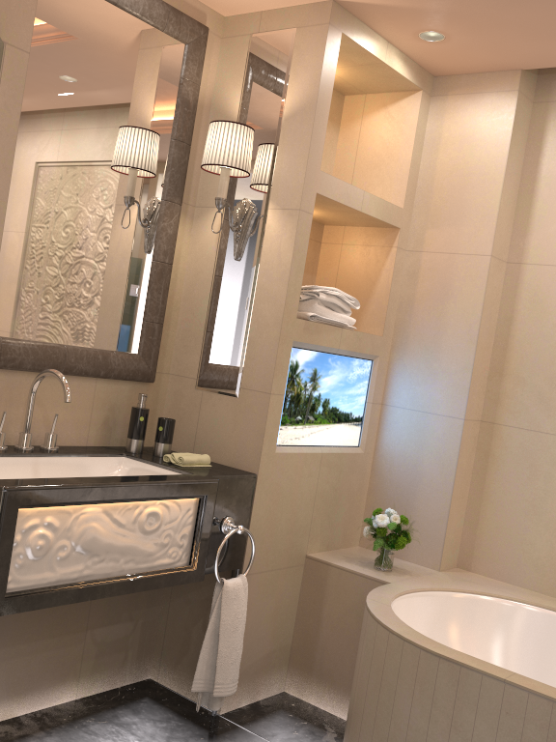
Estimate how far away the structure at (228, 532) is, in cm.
283.8
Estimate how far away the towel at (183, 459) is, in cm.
293.1
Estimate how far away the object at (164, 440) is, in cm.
302.6
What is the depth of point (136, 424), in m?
2.982
